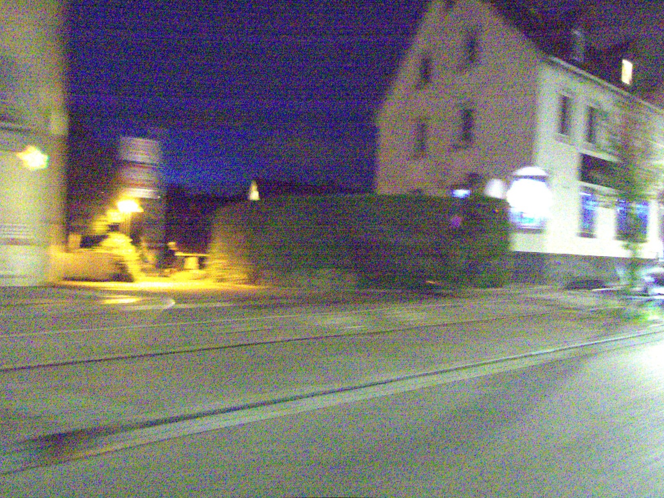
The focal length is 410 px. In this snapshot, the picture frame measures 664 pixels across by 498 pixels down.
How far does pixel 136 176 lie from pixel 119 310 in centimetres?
469

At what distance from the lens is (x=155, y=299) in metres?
8.30

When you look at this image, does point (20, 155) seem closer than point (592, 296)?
Yes

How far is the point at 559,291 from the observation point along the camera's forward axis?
1218cm

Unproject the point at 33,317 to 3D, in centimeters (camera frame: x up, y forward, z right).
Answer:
(-101, 629, -456)

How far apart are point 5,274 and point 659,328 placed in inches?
551

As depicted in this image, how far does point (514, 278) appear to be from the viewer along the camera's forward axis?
14490mm

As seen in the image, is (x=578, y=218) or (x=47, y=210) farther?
(x=578, y=218)

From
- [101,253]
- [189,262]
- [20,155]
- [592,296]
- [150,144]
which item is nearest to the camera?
[20,155]

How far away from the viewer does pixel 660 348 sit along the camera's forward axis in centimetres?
623

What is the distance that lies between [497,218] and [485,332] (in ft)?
21.9

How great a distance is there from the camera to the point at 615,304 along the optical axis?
9995 mm

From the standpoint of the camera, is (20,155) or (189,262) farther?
(189,262)

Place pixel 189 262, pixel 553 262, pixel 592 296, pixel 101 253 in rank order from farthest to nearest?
pixel 189 262 > pixel 101 253 > pixel 553 262 > pixel 592 296

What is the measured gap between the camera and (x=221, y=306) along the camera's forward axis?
7830 mm

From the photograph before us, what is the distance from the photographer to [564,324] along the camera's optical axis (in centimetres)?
765

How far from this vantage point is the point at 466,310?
8570 mm

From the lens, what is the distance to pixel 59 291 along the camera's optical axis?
8.67 meters

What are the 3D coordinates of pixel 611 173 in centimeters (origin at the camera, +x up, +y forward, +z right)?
(169, 944, 651)

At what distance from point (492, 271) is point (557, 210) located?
429 cm

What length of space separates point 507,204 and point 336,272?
6.85m

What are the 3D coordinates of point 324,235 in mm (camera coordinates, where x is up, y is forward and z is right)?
(391, 12470, -213)

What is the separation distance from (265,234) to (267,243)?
0.32m
